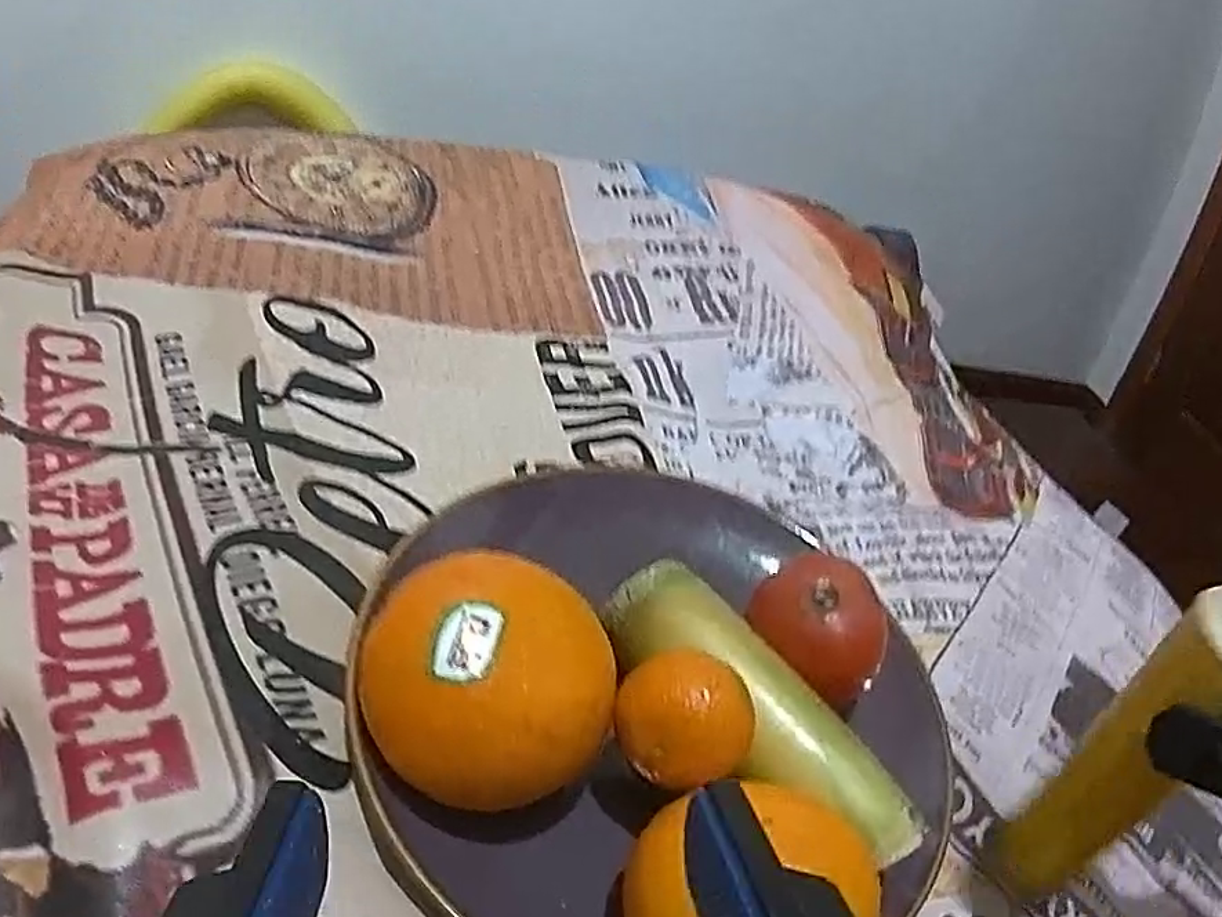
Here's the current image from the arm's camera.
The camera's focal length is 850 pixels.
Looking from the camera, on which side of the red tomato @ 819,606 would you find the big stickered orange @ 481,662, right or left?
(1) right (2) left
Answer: (2) left
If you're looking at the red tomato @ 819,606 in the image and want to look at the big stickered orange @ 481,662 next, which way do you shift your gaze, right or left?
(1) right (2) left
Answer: (2) left
